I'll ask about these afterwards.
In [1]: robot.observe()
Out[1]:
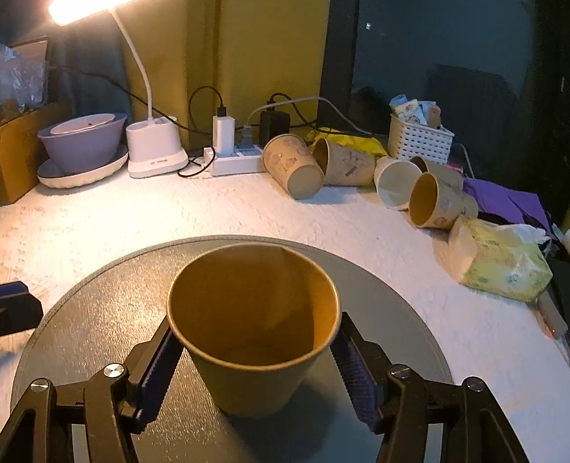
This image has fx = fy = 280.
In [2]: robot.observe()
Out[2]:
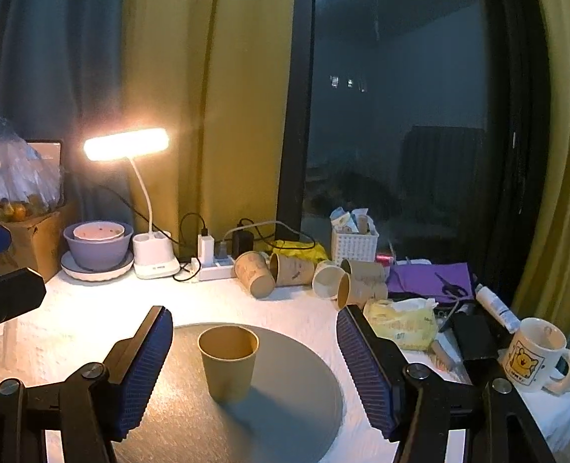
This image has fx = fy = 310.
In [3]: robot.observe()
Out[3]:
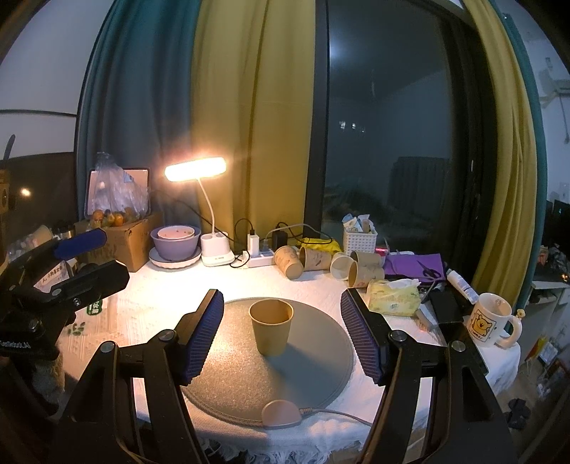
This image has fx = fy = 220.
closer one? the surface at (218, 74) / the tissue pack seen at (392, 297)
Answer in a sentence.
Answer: That's the tissue pack seen at (392, 297).
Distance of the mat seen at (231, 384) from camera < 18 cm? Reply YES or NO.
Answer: NO
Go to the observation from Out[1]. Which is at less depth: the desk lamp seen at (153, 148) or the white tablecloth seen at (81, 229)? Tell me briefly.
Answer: The white tablecloth, by the look of it.
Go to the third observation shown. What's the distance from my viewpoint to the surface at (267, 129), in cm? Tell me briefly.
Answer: Somewhere near 58.8 cm.
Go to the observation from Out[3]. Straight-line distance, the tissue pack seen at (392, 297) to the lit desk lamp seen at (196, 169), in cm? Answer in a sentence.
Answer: It's about 53.6 cm.
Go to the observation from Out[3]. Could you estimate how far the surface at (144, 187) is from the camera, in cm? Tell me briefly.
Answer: Somewhere near 61.9 cm.
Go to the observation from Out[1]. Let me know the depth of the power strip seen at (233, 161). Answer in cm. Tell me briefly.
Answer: About 40.4 cm from the camera.
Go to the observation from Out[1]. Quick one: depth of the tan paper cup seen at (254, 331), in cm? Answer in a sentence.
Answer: It's roughly 15.0 cm from the lens.
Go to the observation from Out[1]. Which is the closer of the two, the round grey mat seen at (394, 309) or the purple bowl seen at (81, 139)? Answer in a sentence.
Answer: The round grey mat is closer to the camera.
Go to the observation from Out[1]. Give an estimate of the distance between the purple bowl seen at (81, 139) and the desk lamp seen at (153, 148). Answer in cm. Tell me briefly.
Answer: Estimated: 12.7 cm.
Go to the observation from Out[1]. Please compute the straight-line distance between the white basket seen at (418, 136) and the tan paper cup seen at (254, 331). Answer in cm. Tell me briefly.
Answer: Straight line: 39.3 cm.
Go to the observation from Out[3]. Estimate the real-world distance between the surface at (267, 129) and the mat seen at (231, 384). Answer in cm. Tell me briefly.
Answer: 61.7 cm
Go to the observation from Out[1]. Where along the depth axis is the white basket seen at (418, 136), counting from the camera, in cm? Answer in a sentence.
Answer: Its depth is about 38.7 cm.
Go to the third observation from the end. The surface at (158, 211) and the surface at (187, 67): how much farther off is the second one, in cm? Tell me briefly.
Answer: By about 6.2 cm.
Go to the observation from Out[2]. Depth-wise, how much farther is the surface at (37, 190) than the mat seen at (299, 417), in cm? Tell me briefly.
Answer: 19.8 cm.
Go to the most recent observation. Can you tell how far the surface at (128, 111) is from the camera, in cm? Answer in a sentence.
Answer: It's roughly 52.3 cm from the lens.
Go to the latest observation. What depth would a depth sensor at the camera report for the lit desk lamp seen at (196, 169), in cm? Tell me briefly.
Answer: 48.8 cm, roughly.
